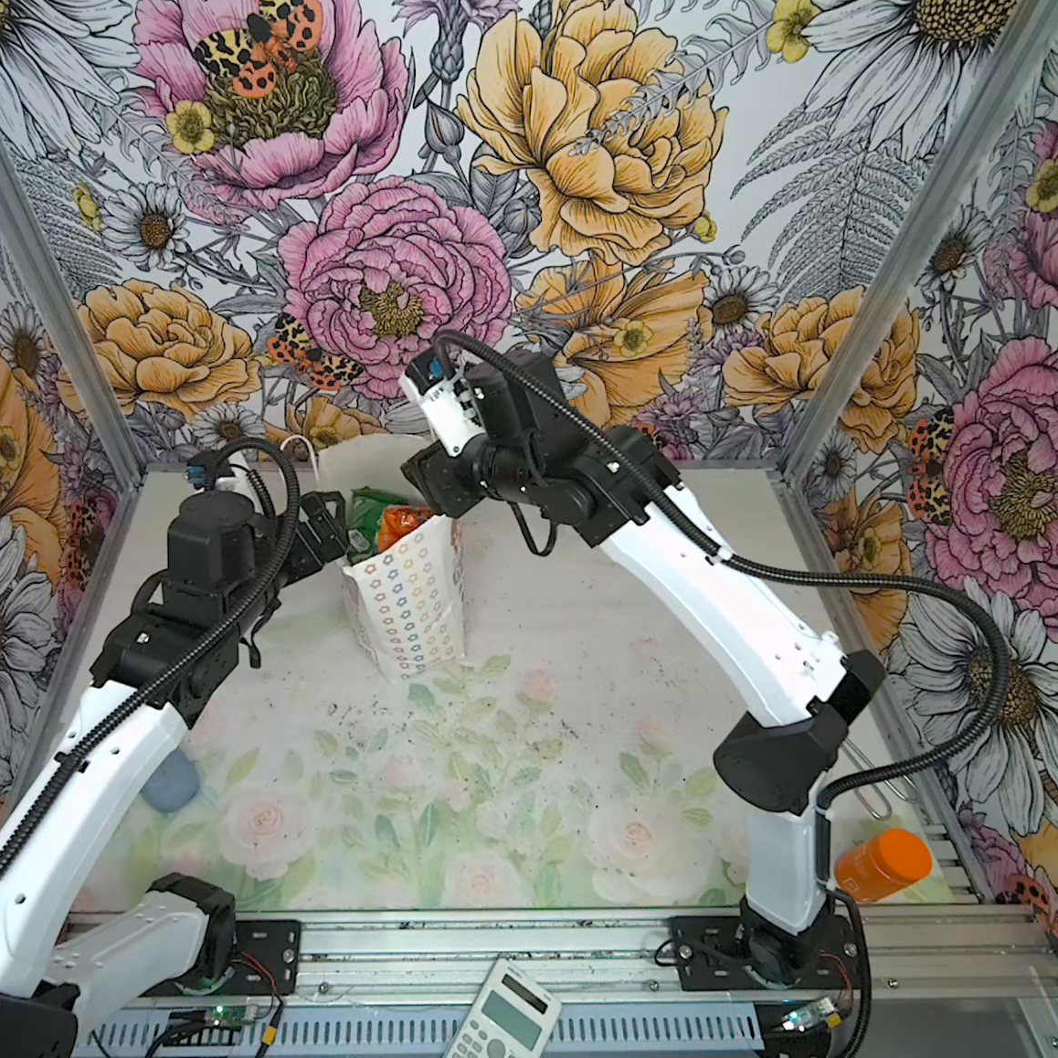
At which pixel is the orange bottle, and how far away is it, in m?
(891, 862), 0.724 m
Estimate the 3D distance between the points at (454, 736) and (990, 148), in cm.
97.5
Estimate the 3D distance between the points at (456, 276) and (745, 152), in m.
0.396
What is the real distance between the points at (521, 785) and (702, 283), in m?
0.749
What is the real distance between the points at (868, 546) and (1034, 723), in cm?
35.2
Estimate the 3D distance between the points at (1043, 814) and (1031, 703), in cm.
12.1
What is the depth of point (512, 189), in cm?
91.1
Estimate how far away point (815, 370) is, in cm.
113.2
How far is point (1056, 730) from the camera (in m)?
0.756
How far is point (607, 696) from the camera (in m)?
0.967
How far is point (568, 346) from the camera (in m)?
1.092
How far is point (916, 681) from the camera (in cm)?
97.4
